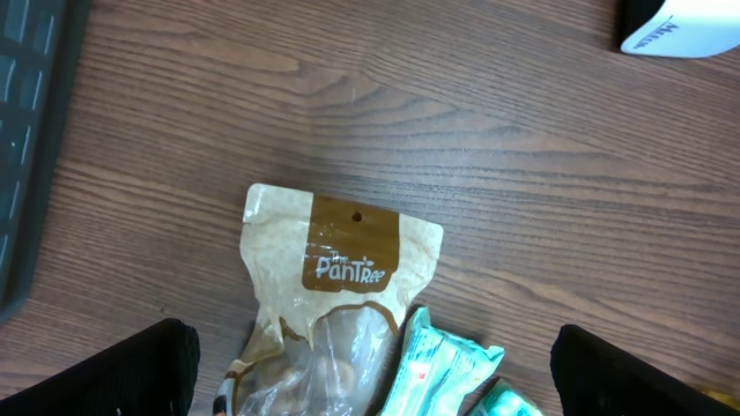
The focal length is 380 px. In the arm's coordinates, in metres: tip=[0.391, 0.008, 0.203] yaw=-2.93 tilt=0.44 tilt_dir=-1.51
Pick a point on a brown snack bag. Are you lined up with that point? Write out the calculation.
Brown snack bag: pixel (341, 260)
Where the gripper would land: (352, 254)
Error right in the picture: about -0.007 m
Error up in the picture: about -0.004 m
Picture right, in the arm's axes = (cos(yaw), sin(yaw)) = (cos(-2.93), sin(-2.93)) = (-0.978, -0.210)
Picture up, in the arm's axes = (-sin(yaw), cos(yaw)) = (0.210, -0.978)
Move = error right * picture right + error up * picture up = -0.007 * (-0.978, -0.210) + (-0.004) * (0.210, -0.978) = (0.006, 0.005) m
Target = tip + move = (0.391, 0.008) + (0.006, 0.005) = (0.397, 0.013) m
Distance to move = sqrt(0.006^2 + 0.005^2) = 0.008 m
Lined up (within 0.02 m)? 0.008 < 0.02, so yes
